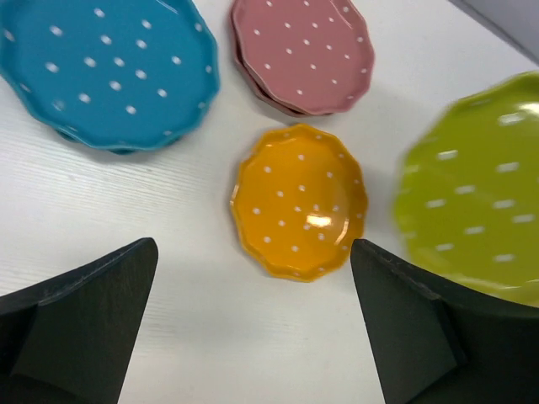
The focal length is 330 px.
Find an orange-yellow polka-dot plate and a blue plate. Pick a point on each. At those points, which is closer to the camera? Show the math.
Orange-yellow polka-dot plate: at (298, 202), depth ≈ 41.8 cm
Blue plate: at (119, 73), depth ≈ 31.9 cm
Depths: 31.9 < 41.8
Closer to the camera: blue plate
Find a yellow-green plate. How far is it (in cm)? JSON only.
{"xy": [466, 205], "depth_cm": 26.5}
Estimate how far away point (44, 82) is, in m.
0.29
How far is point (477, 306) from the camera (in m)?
0.07
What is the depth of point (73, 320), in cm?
8.6
